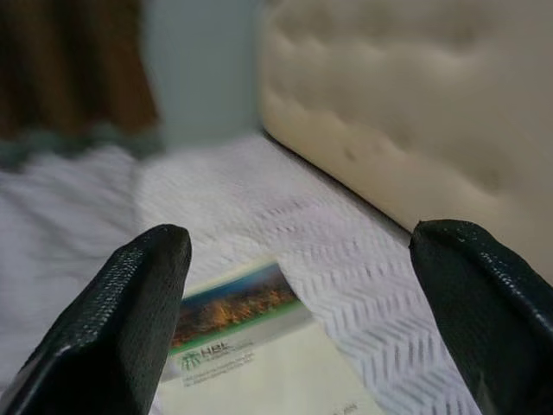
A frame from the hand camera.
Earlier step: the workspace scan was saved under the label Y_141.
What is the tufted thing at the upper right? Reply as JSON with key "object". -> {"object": "padded headboard"}
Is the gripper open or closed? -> It is open.
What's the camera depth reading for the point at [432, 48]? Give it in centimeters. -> 48.4 cm
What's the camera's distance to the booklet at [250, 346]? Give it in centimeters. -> 43.8 cm
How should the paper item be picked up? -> Gently pinch an edge, avoiding creases.
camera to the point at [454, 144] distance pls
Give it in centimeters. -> 47.6 cm
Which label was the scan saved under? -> The scan was saved under the label Y_141.
